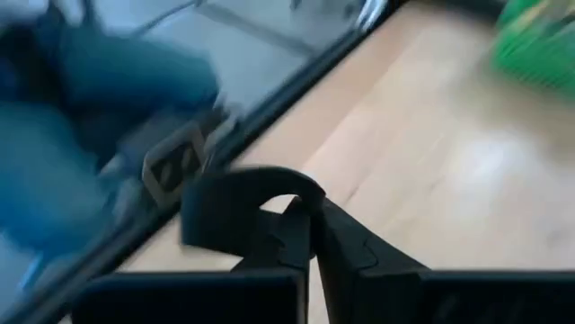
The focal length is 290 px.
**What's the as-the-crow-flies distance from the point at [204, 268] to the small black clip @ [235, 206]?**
0.108 meters

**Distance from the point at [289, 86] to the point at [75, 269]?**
0.230 meters

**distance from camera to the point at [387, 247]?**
0.069 meters

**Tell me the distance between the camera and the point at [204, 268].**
0.191 meters

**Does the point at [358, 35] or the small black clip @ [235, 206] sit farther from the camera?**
The point at [358, 35]

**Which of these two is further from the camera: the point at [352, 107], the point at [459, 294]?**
The point at [352, 107]

